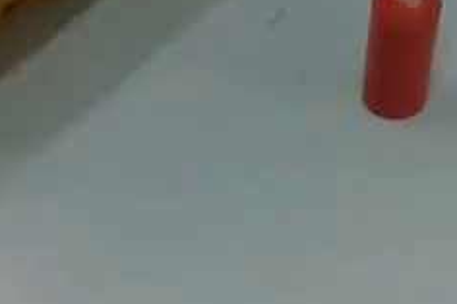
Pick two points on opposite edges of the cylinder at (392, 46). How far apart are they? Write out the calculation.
True size ~ 2.6 cm
Opposite edges: (369, 44), (432, 51)
Apparent size = sqrt((432 - 369)**2 + (51 - 44)**2) = 63 px
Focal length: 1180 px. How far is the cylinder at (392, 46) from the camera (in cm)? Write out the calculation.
Depth = focal length * true size / apparent size = 1180 * 2.6 / 63 = 48.7 cm
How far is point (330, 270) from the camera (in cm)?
46.7
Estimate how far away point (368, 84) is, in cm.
51.3
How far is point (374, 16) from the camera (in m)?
0.483
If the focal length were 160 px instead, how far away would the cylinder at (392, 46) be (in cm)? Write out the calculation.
Depth = focal length * true size / apparent size = 160 * 2.6 / 63 = 6.6 cm
